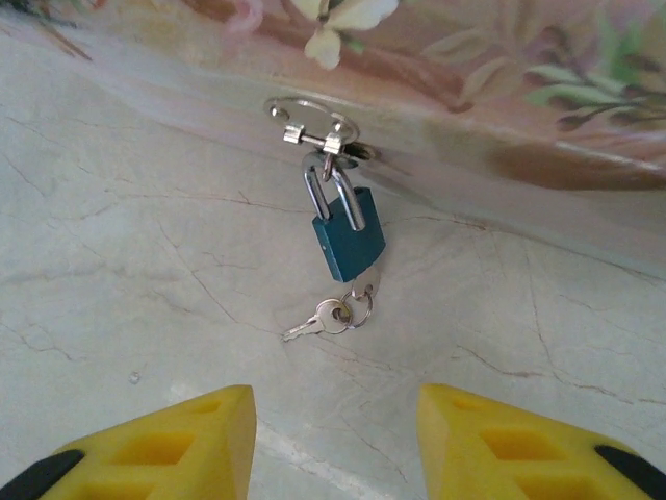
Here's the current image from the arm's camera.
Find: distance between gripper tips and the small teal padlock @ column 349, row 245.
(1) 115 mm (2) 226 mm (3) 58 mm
(3)

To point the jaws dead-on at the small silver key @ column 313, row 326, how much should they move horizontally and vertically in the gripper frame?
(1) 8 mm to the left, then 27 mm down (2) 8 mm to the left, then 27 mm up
(1)

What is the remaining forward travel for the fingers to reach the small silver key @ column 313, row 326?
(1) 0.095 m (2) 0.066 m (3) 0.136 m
(2)

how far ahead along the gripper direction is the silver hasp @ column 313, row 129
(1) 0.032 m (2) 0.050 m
(1)

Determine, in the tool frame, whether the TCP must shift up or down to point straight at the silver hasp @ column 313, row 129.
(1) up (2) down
(1)

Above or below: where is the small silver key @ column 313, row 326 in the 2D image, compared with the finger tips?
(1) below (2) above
(2)

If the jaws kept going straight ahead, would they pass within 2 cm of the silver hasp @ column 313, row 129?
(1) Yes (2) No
(2)

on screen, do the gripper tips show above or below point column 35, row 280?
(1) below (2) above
(1)

